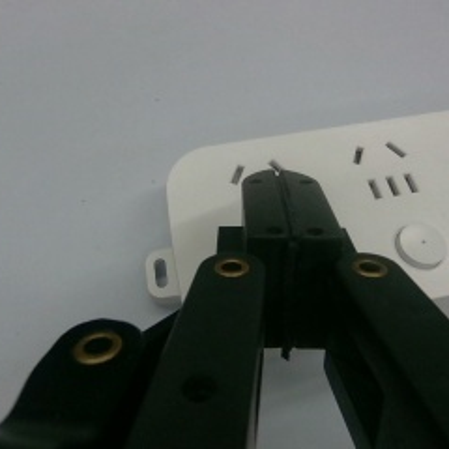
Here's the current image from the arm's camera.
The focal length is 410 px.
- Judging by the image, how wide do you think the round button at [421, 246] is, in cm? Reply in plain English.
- Probably around 1.5 centimeters.
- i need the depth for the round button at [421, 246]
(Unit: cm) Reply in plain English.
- 12.2 centimeters, roughly.
